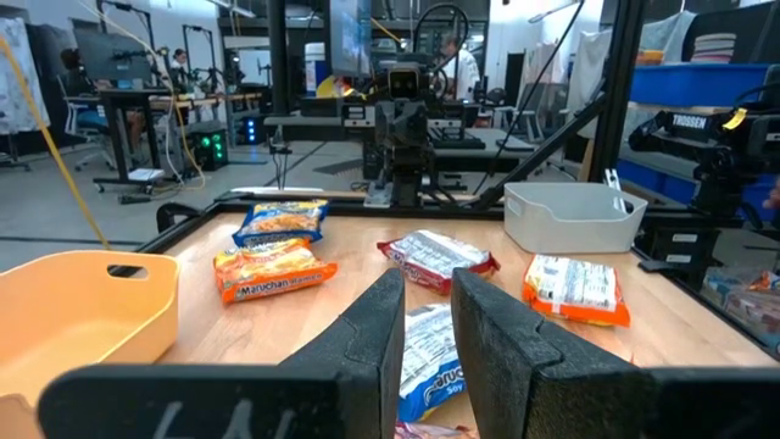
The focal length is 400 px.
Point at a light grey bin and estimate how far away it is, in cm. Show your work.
Location: (589, 227)
Endpoints: (505, 218), (641, 218)
Size in the image = 641 - 505 = 136 px
True size ≈ 20.5 cm
Distance from the camera = focal length · true size / size in the image = 400 · 20.5 / 136 = 60.3 cm
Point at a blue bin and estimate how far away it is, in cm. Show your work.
Location: (684, 84)
Endpoints: (699, 65), (699, 105)
Size in the image = 105 - 65 = 40 px
True size ≈ 20.4 cm
Distance from the camera = focal length · true size / size in the image = 400 · 20.4 / 40 = 204.0 cm
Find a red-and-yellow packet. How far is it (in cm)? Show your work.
Location: (263, 270)
Endpoints: (216, 279), (318, 260)
Size in the image = √((318 - 216)² + (279 - 260)²) = 104 px
True size ≈ 12.0 cm
Distance from the camera = focal length · true size / size in the image = 400 · 12.0 / 104 = 46.2 cm
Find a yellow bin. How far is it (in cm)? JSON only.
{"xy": [85, 317], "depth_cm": 39.7}
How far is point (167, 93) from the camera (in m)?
3.604
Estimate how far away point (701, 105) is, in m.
2.079
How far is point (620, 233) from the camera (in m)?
0.605
